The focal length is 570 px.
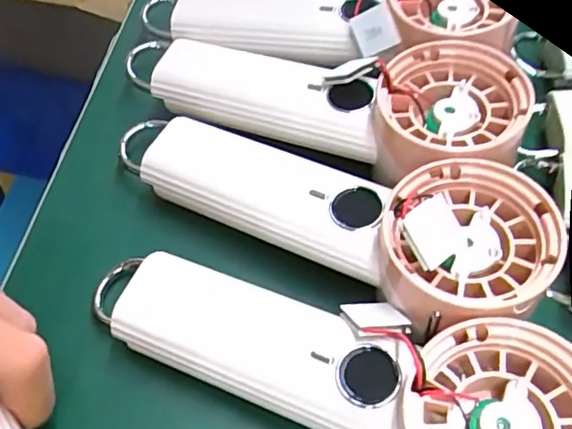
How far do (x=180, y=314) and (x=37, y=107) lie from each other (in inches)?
36.41

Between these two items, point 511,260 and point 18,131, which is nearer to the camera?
point 511,260

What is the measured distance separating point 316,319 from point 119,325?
0.076 m

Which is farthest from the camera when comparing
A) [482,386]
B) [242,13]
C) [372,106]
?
[242,13]

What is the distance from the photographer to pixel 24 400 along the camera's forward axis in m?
0.189

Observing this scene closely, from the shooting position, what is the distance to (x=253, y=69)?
0.288 meters

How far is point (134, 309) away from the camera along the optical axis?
0.725ft

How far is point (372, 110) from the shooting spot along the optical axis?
0.254 meters

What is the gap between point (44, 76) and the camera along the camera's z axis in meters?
0.958

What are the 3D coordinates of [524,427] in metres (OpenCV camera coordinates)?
(0.075, 0.067, 0.180)

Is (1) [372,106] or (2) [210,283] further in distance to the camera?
(1) [372,106]

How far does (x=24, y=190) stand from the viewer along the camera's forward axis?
1.173 m

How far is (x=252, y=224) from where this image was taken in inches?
9.73

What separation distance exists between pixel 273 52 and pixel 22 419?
0.672 feet

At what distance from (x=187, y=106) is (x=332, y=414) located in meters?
0.163

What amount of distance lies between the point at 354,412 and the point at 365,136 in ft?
0.399

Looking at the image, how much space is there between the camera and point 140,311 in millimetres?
220

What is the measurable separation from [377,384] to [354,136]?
118 mm

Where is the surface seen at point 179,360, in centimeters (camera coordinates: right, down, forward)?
(-4.0, 5.5, 21.6)

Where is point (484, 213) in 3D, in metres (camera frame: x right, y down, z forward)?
(0.076, 0.000, 0.220)

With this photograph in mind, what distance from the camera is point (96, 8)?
0.560 m

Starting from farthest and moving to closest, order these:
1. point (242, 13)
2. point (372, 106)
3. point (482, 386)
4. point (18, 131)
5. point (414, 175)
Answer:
1. point (18, 131)
2. point (242, 13)
3. point (372, 106)
4. point (414, 175)
5. point (482, 386)

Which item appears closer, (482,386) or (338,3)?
(482,386)
